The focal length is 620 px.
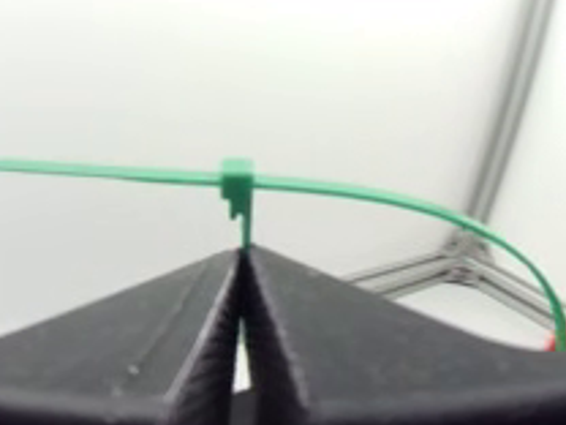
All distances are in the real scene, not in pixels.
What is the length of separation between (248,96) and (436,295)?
503mm

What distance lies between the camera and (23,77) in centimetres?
47.0

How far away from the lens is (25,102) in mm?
481

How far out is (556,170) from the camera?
92.5cm

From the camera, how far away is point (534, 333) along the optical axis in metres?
0.901

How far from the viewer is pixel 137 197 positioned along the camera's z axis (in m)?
0.600

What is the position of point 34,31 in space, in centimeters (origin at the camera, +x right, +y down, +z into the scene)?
(-20.3, -14.3, 45.7)

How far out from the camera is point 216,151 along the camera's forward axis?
0.638m

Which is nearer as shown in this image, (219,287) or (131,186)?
(219,287)

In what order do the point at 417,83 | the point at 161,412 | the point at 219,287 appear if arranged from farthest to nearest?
the point at 417,83, the point at 219,287, the point at 161,412

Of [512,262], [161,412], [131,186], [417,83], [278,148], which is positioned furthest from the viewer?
[512,262]

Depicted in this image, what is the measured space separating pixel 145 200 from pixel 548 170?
65.6 cm

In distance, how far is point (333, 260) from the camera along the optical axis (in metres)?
0.855

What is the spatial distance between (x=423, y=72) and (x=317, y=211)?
0.238 metres

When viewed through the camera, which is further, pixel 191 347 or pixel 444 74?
pixel 444 74

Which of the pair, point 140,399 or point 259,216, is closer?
point 140,399

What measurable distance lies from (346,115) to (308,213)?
5.20 inches

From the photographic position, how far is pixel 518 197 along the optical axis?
3.223 ft

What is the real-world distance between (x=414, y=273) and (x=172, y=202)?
455 mm

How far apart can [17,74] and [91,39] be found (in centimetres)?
7.1

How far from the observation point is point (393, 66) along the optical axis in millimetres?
764

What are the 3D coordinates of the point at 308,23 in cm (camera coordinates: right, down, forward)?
(2.9, -20.2, 64.1)

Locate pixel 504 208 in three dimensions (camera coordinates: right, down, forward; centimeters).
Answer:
(37.5, 0.3, 100.4)
